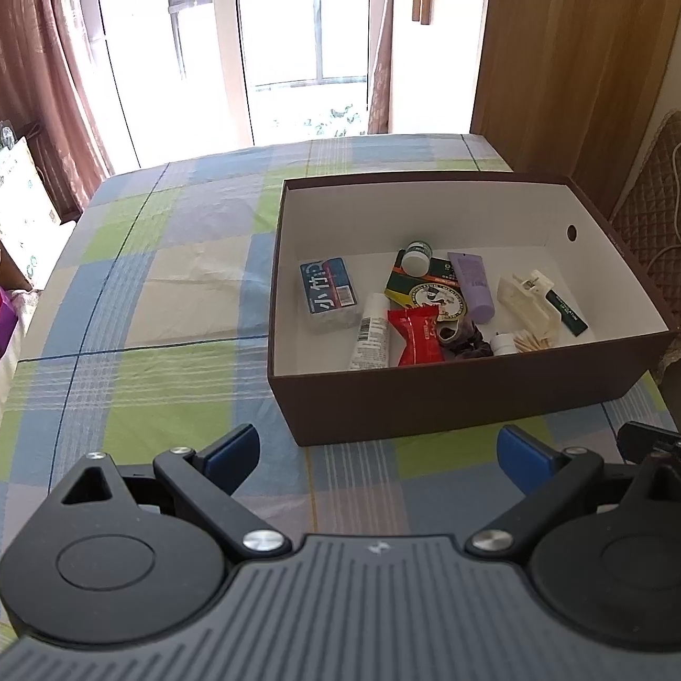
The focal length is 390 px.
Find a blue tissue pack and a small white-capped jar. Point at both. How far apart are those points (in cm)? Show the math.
Blue tissue pack: pixel (329, 294), depth ≈ 40.1 cm
Small white-capped jar: pixel (417, 257), depth ≈ 43.6 cm
Gap in the image plane ≈ 10.5 cm
Depth gap = 43.6 - 40.1 = 3.5 cm
Total distance = √(gap in the image plane² + depth gap²) = √(10.5² + 3.5²) = 11.1 cm
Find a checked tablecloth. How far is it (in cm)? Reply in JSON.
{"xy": [151, 273], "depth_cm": 46.2}
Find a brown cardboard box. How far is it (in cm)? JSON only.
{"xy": [454, 397], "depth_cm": 28.5}
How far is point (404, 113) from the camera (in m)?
1.21
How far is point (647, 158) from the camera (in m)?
0.70
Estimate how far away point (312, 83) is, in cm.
267.8
